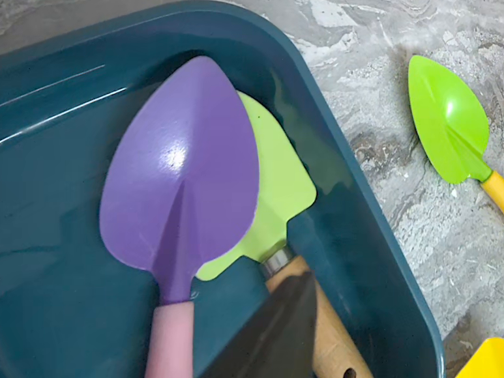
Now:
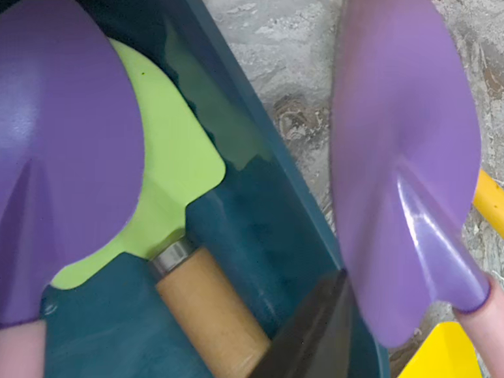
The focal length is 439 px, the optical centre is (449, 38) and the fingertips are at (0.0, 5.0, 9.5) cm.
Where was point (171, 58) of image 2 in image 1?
[279, 105]
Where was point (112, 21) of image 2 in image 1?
[238, 77]
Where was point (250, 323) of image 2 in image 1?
[334, 319]
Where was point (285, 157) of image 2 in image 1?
[364, 183]
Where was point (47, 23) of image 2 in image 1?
[197, 80]
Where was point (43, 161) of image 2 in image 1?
[192, 182]
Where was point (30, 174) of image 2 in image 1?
[184, 191]
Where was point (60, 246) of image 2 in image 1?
[202, 247]
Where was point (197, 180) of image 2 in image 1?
[295, 202]
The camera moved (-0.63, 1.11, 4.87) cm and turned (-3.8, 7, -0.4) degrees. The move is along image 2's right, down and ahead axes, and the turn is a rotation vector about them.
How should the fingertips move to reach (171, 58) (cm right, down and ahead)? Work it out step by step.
In image 1: (279, 105)
Lens distortion: small
With the camera's turn undone = (279, 105) rotated by (3.8, -7, 0.4) degrees = (215, 77)
Parallax in x = 215 - 171 = 44 px
Pixels from centre = 215 - 449 = -234 px
Depth = (focal length · move right - pixels from centre · move ahead) / parallax = (439 · (-0.63) - (-234) · 4.87) / 44 = (-276.57 - (-1139.58)) / 44 = 863.01 / 44 = 19.6 cm
Right of the camera = (x - centre x) · depth / focal length = (171 - 449) · 19.6 / 439 = -12.4 cm
Down from the camera = (y - centre y) · depth / focal length = (58 - 38) · 19.6 / 439 = 0.9 cm
Offset = (right, down, depth) - fingertips = (-12.4, 0.9, 19.6) - (0.0, 5.0, 9.5) = (-12.4, -4.1, 10.1) cm
Would the fingertips close on that exact spot? no
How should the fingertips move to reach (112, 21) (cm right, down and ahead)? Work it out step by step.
In image 1: (238, 77)
Lens distortion: small
With the camera's turn undone = (238, 77) rotated by (3.8, -7, 0.4) degrees = (168, 48)
Parallax in x = 168 - 112 = 56 px
Pixels from centre = 168 - 449 = -281 px
Depth = (focal length · move right - pixels from centre · move ahead) / parallax = (439 · (-0.63) - (-281) · 4.87) / 56 = (-276.57 - (-1368.47)) / 56 = 1091.9 / 56 = 19.5 cm
Right of the camera = (x - centre x) · depth / focal length = (112 - 449) · 19.5 / 439 = -15.0 cm
Down from the camera = (y - centre y) · depth / focal length = (21 - 38) · 19.5 / 439 = -0.8 cm
Offset = (right, down, depth) - fingertips = (-15.0, -0.8, 19.5) - (0.0, 5.0, 9.5) = (-15.0, -5.8, 10.0) cm
Would the fingertips close on that exact spot? no
